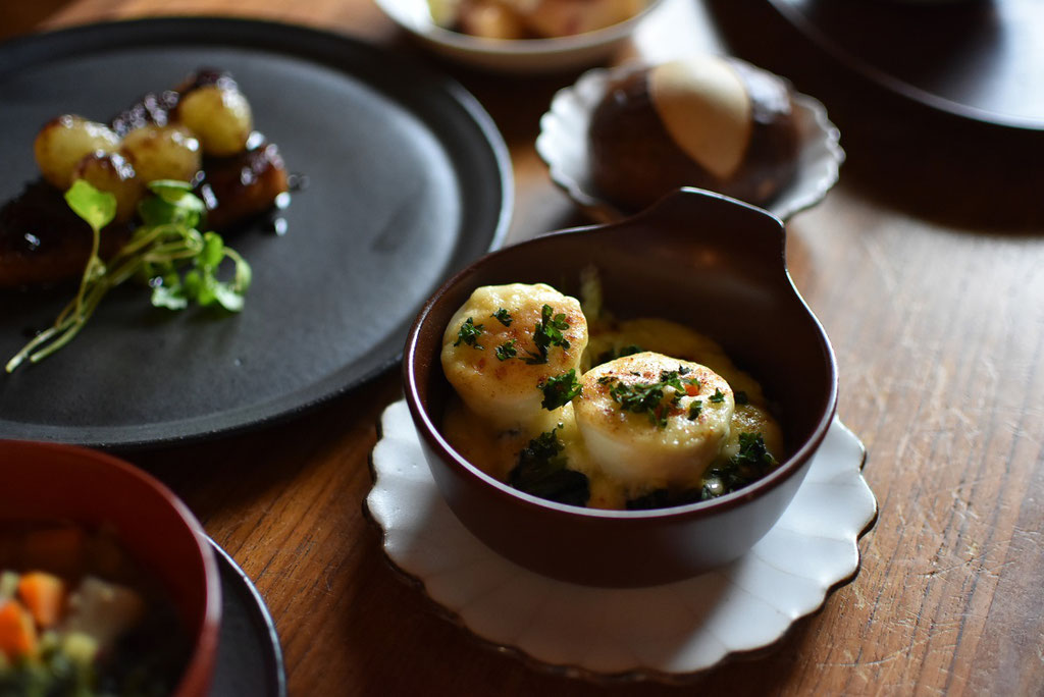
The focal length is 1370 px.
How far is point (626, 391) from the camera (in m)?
0.390
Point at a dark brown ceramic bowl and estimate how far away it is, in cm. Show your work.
Location: (679, 286)
Edges: (493, 549), (782, 223)
Size in pixels = √((782 - 493)² + (549 - 223)²) = 436 px
True size ≈ 13.2 cm
Distance = focal length · true size / size in pixels = 1370 · 13.2 / 436 = 41.5 cm
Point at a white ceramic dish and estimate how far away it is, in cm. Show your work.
Location: (625, 614)
Edges: (387, 556), (851, 577)
Size in pixels = √((851 - 387)² + (577 - 556)²) = 464 px
True size ≈ 13.2 cm
Distance = focal length · true size / size in pixels = 1370 · 13.2 / 464 = 39.0 cm
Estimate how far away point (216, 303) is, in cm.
49.7
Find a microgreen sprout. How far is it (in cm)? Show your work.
Location: (144, 261)
Edges: (6, 365), (211, 231)
Size in pixels = √((211 - 6)² + (365 - 231)²) = 245 px
True size ≈ 9.0 cm
Distance = focal length · true size / size in pixels = 1370 · 9.0 / 245 = 50.3 cm
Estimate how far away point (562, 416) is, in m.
0.405
